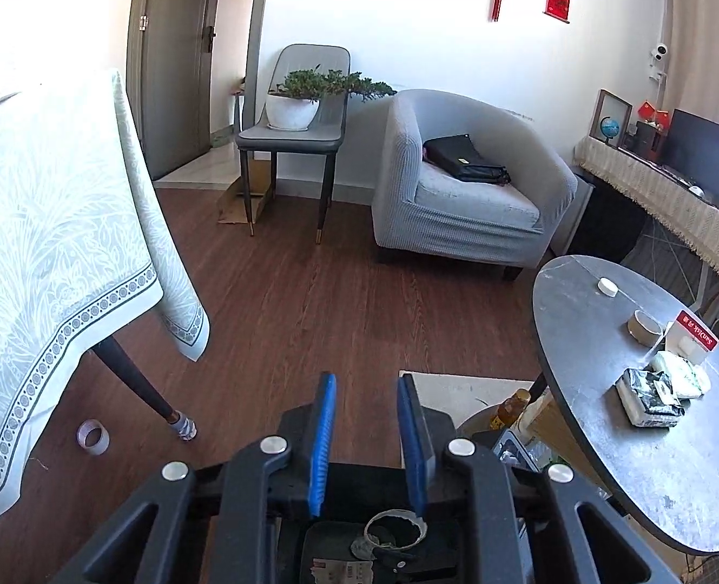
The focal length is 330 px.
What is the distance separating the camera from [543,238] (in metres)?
1.11

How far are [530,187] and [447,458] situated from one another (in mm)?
1311

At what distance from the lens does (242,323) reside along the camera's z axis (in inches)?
37.50

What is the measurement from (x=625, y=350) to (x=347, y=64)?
150.1 cm

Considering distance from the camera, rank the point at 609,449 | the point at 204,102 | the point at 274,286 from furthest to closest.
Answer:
the point at 204,102
the point at 274,286
the point at 609,449

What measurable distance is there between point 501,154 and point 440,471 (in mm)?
1472

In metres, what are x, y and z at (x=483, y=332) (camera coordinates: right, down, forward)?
(0.413, 0.135, 1.050)

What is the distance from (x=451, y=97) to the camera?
1296mm

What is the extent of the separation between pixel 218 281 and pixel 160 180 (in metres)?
1.31

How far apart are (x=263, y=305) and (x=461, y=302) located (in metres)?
0.69

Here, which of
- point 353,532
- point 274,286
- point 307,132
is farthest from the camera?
point 307,132

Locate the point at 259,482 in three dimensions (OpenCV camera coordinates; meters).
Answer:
(-0.023, 0.043, 0.064)

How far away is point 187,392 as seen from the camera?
732 millimetres

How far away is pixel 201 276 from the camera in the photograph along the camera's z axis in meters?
1.11

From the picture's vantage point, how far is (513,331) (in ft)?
3.54

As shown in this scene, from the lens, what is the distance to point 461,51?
47.65 inches

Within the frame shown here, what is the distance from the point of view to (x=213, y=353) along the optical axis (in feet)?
2.77

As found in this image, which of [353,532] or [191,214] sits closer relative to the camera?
[353,532]

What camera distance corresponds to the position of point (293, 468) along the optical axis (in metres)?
0.08

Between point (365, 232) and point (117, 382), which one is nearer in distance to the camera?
point (117, 382)

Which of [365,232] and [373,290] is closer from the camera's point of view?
[373,290]

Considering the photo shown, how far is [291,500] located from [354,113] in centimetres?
163.0

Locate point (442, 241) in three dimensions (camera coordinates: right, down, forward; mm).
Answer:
(294, -178, 1145)
